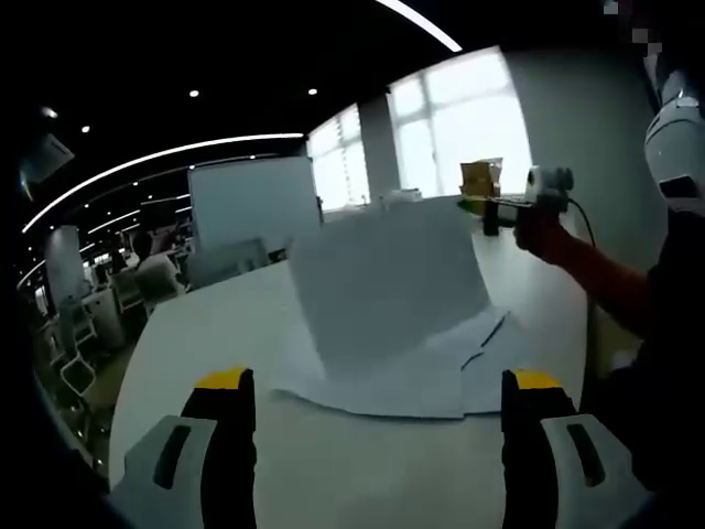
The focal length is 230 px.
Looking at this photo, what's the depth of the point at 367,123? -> 9.9 ft
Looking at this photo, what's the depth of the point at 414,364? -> 0.9 ft
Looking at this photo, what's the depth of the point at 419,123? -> 8.2 ft
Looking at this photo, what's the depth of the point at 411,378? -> 0.9 ft
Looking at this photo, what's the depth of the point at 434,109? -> 7.4 ft
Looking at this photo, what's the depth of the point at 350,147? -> 11.2 ft
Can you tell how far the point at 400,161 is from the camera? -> 9.3 ft
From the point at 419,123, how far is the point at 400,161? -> 1.9 ft
